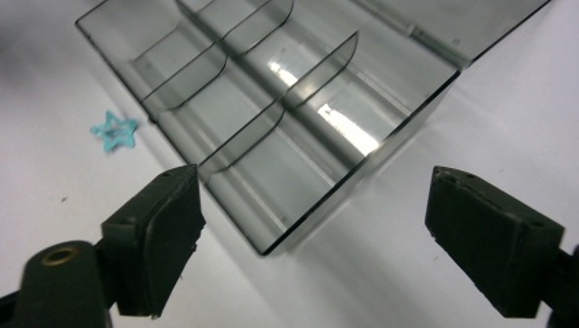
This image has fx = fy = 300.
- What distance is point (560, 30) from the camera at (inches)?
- 7 in.
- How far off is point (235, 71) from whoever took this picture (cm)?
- 20 cm.
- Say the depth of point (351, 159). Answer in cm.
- 17 cm.
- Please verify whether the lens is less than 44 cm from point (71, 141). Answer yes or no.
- Yes.
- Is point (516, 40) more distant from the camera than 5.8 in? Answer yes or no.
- Yes.
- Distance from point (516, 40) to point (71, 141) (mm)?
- 300 mm.
